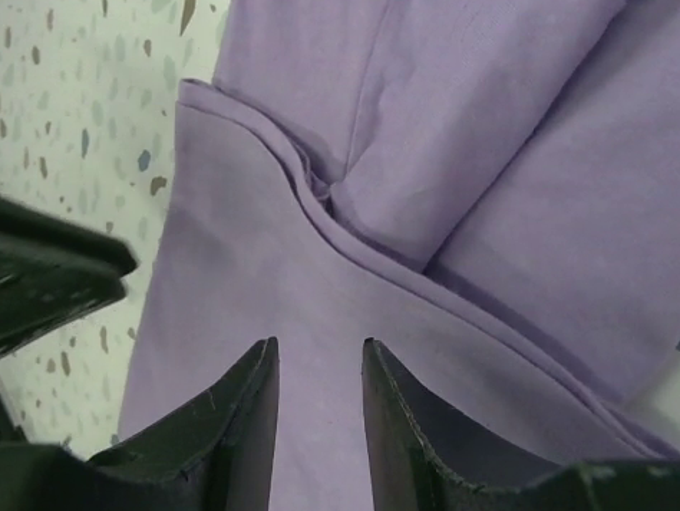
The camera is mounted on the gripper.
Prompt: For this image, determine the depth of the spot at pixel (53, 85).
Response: 17.2 inches.

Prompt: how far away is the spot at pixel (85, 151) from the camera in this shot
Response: 15.7 inches.

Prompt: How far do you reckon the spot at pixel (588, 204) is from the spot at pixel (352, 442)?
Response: 4.8 inches.

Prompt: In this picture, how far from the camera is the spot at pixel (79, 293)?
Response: 7.9 inches.

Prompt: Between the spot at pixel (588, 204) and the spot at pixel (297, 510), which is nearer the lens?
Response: The spot at pixel (588, 204).

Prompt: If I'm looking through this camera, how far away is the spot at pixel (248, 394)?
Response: 4.0 inches.

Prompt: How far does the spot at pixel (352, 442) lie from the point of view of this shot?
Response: 8.5 inches.

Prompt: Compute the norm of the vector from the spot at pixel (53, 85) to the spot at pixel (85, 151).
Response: 3.1 inches.

